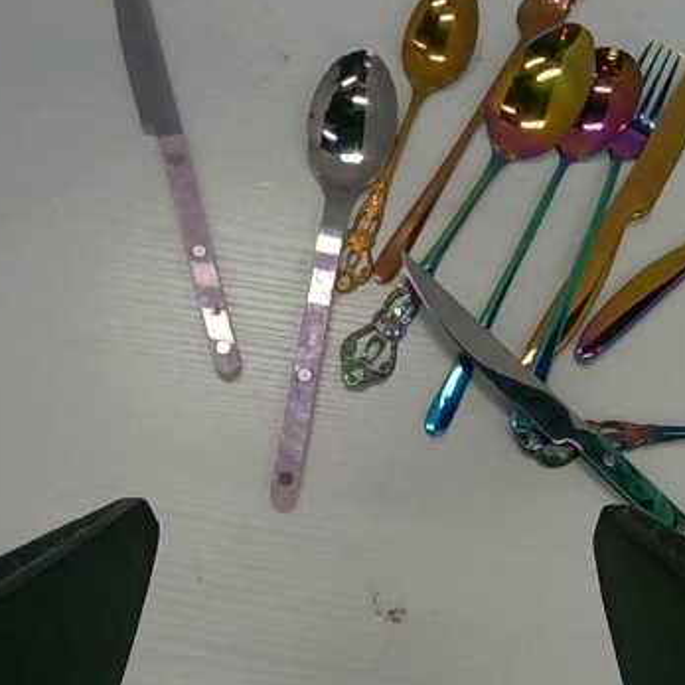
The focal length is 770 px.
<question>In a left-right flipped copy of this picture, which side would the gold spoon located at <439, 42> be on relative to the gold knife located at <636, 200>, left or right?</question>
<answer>Right</answer>
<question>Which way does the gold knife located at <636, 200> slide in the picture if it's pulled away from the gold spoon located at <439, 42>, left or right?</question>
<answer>Right</answer>
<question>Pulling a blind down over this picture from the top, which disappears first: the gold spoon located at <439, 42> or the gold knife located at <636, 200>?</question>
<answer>The gold spoon</answer>
